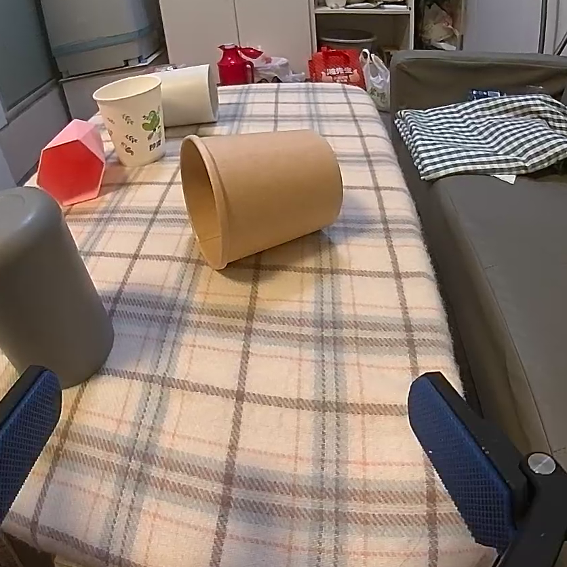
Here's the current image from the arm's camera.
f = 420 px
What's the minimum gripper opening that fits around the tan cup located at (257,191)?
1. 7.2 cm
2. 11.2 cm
1

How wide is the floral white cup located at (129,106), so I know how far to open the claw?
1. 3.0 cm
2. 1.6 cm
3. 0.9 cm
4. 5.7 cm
4

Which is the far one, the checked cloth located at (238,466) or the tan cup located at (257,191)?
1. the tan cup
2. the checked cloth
1

